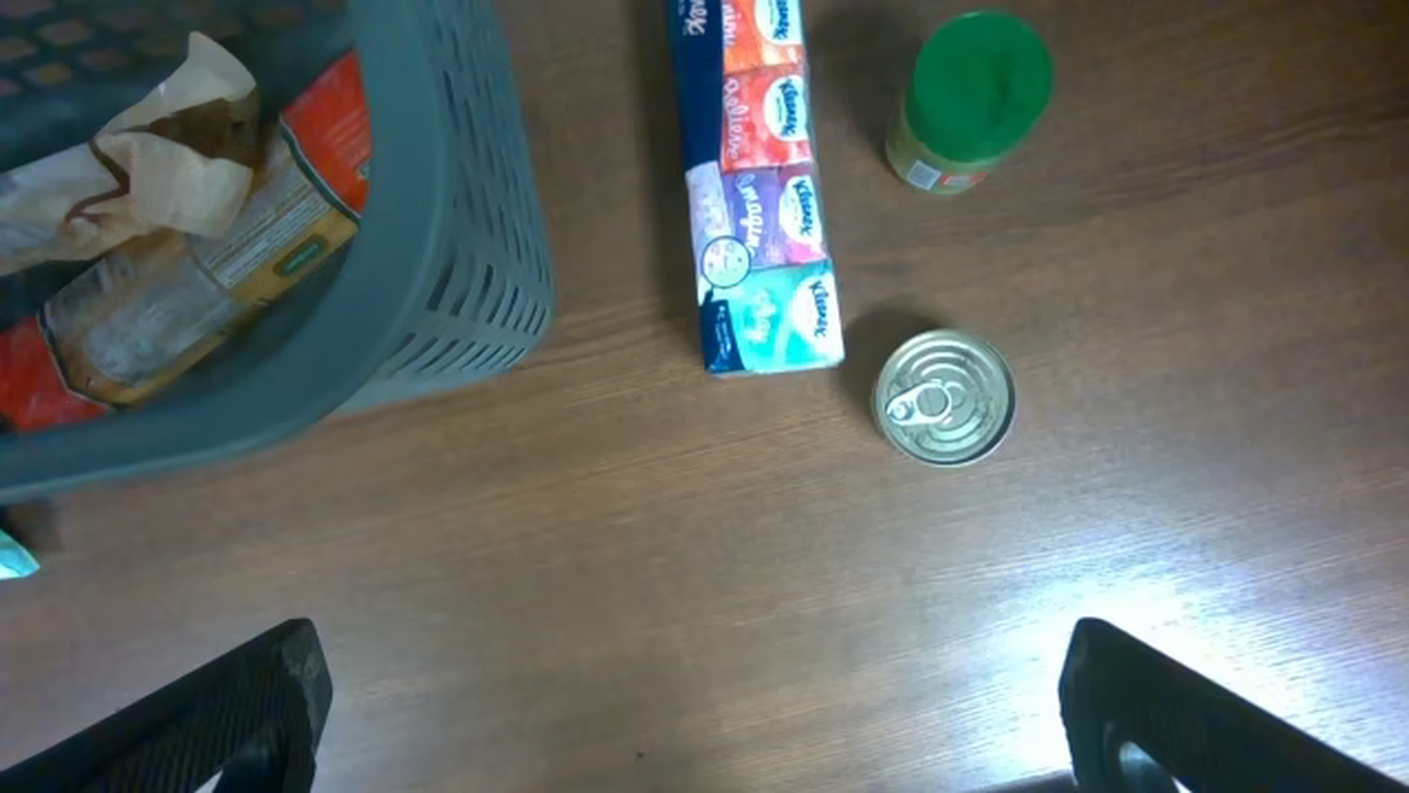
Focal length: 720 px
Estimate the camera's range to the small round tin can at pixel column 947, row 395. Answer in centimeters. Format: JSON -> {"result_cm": 39.4}
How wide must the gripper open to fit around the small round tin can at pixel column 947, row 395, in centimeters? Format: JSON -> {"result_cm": 7.4}
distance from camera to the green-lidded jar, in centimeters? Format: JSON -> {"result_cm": 34.7}
